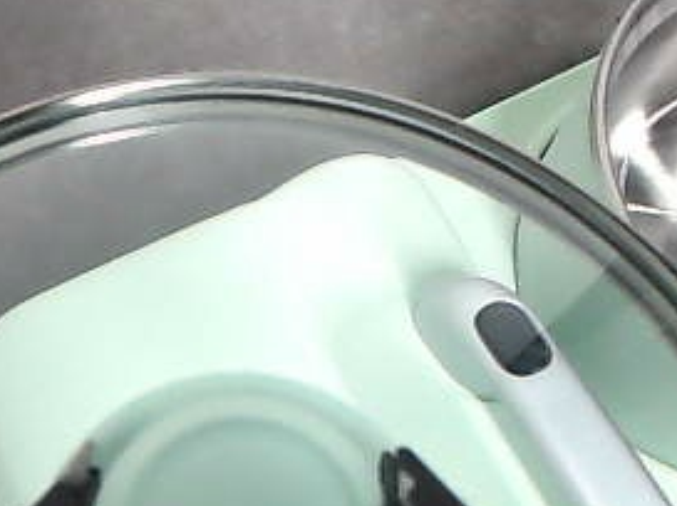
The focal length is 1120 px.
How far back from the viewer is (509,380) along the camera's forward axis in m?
0.307

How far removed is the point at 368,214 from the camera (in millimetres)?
364

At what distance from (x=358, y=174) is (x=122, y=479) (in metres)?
0.269

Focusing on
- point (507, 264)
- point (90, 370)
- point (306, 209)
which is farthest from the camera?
point (507, 264)

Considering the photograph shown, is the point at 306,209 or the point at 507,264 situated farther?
the point at 507,264

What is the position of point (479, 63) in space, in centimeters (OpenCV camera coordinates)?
(6.1, -8.3, 49.4)

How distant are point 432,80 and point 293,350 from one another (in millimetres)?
186

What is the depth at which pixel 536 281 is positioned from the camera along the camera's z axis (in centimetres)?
37.6

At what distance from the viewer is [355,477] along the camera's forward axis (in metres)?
0.111

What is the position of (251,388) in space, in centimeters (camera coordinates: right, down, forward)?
(-0.9, 1.4, 11.5)

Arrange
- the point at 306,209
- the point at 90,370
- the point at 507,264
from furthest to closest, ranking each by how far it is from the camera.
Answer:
1. the point at 507,264
2. the point at 306,209
3. the point at 90,370

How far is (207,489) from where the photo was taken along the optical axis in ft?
0.352

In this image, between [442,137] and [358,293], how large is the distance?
7.13 inches

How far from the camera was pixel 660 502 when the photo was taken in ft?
0.989

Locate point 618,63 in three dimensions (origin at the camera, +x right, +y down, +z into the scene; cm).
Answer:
(8.2, -5.6, 33.8)

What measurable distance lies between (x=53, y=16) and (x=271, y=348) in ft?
0.707

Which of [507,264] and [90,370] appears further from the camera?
[507,264]

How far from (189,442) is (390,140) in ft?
0.260

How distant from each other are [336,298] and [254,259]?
29mm

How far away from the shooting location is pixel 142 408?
11.6 centimetres

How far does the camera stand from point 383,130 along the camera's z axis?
17.5cm

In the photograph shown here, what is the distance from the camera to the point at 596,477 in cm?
30.2
